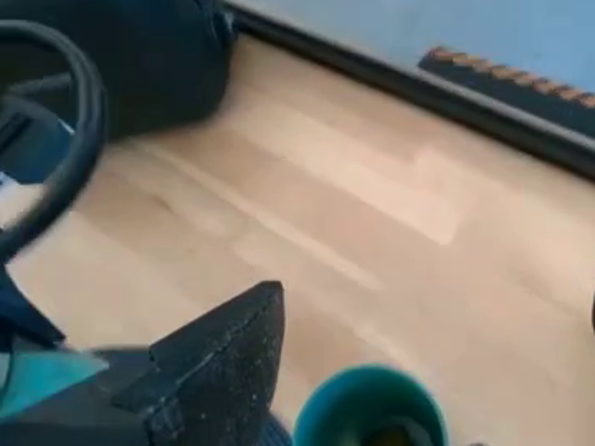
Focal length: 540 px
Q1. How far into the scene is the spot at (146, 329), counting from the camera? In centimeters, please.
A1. 45.6

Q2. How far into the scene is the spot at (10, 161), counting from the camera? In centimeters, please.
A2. 25.0

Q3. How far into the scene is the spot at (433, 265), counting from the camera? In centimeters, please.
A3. 39.9

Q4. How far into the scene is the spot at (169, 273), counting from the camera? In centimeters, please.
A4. 47.3

